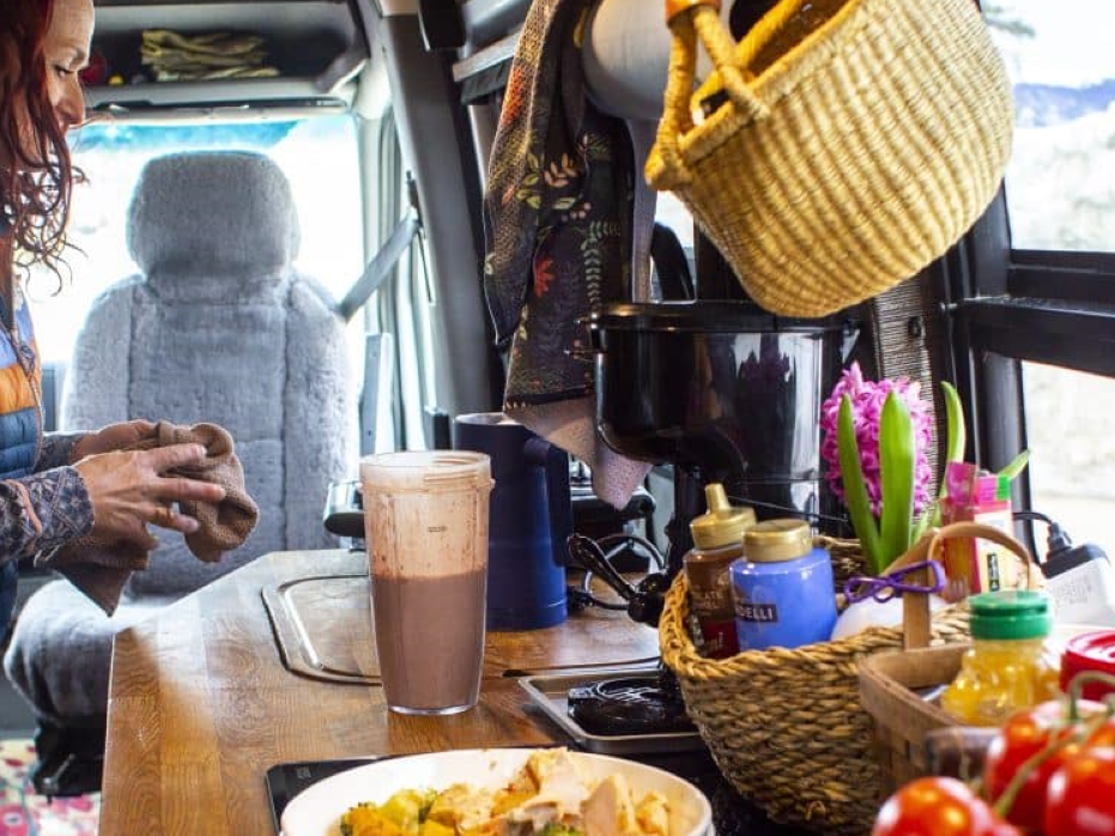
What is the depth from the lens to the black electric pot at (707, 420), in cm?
165.5
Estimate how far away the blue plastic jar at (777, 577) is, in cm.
134.0
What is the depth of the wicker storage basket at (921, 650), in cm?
109.5
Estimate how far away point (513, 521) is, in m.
2.197
